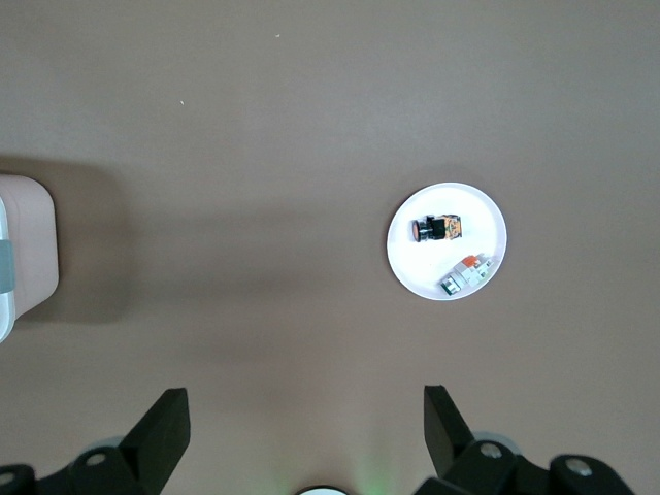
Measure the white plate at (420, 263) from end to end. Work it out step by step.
Physical size ~ 18.6 cm
Opposite edges: (387, 241), (506, 241)
Size in pixels = 506 - 387 = 119 px
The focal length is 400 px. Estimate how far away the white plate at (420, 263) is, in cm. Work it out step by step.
Depth = focal length * physical size / size in pixels = 400 * 18.6 / 119 = 62.5 cm
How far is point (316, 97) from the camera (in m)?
0.580
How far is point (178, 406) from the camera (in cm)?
13.9
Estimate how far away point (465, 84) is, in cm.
57.8
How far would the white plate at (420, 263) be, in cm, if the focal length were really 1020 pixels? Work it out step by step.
Depth = focal length * physical size / size in pixels = 1020 * 18.6 / 119 = 159.4 cm
